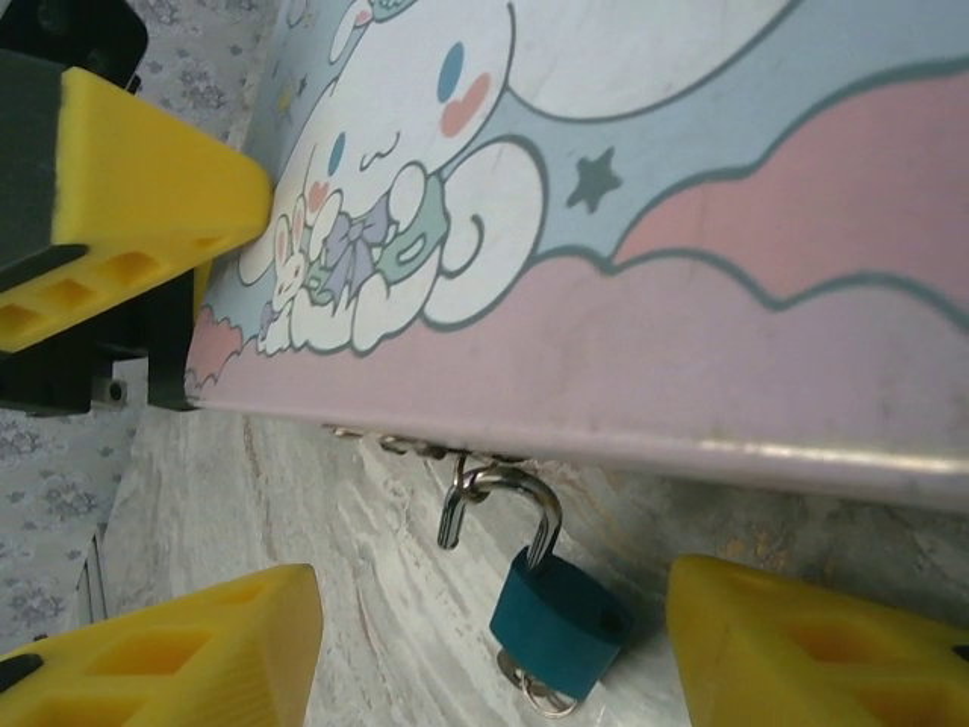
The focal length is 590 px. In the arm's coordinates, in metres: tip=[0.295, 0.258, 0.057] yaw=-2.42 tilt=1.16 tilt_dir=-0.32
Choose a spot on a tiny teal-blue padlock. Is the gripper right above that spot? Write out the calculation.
Tiny teal-blue padlock: at (557, 620)
Spot straight below the gripper: (624, 598)
Error right in the image ≈ -0.006 m
Error up in the image ≈ -0.004 m
Image right, in the arm's axes = (cos(yaw), sin(yaw)) = (cos(-2.42), sin(-2.42)) = (-0.751, -0.661)
Image up, in the arm's axes = (-sin(yaw), cos(yaw)) = (0.661, -0.751)
Move = error right × image right + error up × image up = -0.006 × (-0.751, -0.661) + (-0.004) × (0.661, -0.751) = (0.002, 0.007) m
Goal = tip + move = (0.295, 0.258) + (0.002, 0.007) = (0.297, 0.265) m
Length of the move = √(0.002² + 0.007²) = 0.007 m
Lined up (within 0.02 m)? 0.007 < 0.02, so yes
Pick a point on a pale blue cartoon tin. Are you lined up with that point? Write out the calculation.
Pale blue cartoon tin: at (727, 229)
Spot straight below the gripper: (624, 598)
Error right in the image ≈ 0.062 m
Error up in the image ≈ 0.015 m
Image right, in the arm's axes = (cos(yaw), sin(yaw)) = (cos(-2.42), sin(-2.42)) = (-0.751, -0.661)
Image up, in the arm's axes = (-sin(yaw), cos(yaw)) = (0.661, -0.751)
Move = error right × image right + error up × image up = 0.062 × (-0.751, -0.661) + 0.015 × (0.661, -0.751) = (-0.037, -0.052) m
Goal = tip + move = (0.295, 0.258) + (-0.037, -0.052) = (0.258, 0.206) m
Length of the move = √((-0.037)² + (-0.052)²) = 0.064 m
Lined up (within 0.02 m)? 0.064 ≥ 0.02, so no
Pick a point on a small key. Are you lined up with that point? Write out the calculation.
Small key: at (532, 695)
Spot straight below the gripper: (624, 598)
Error right in the image ≈ -0.035 m
Error up in the image ≈ -0.017 m
Image right, in the arm's axes = (cos(yaw), sin(yaw)) = (cos(-2.42), sin(-2.42)) = (-0.751, -0.661)
Image up, in the arm's axes = (-sin(yaw), cos(yaw)) = (0.661, -0.751)
Move = error right × image right + error up × image up = -0.035 × (-0.751, -0.661) + (-0.017) × (0.661, -0.751) = (0.015, 0.036) m
Goal = tip + move = (0.295, 0.258) + (0.015, 0.036) = (0.310, 0.294) m
Length of the move = √(0.015² + 0.036²) = 0.039 m
Lined up (within 0.02 m)? 0.039 ≥ 0.02, so no
